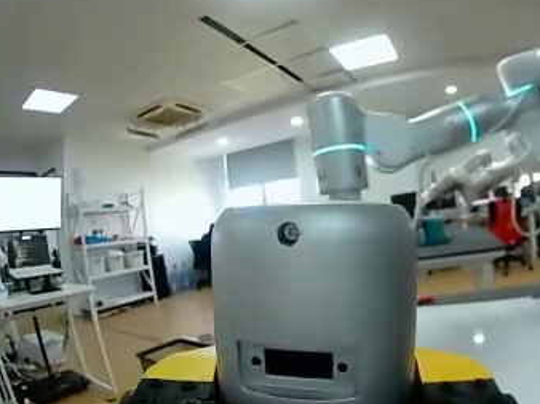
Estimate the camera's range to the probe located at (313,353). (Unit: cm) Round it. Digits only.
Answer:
7
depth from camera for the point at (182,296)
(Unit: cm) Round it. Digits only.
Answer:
511
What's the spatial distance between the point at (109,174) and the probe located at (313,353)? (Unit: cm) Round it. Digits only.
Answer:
542
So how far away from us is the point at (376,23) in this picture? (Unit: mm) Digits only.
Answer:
2624
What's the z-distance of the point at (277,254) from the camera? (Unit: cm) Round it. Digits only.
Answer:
8
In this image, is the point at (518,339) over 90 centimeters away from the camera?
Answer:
no
